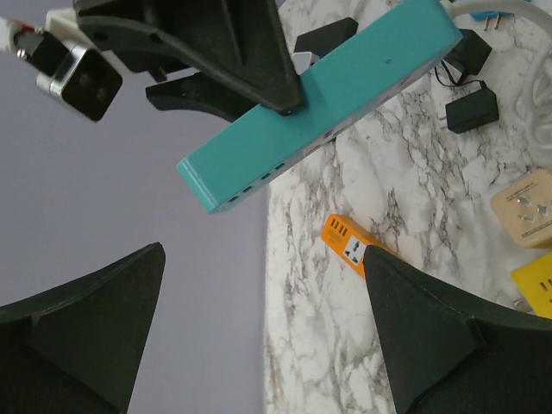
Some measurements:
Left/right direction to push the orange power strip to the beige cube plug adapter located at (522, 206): right.
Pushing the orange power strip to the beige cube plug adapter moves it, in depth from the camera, closer
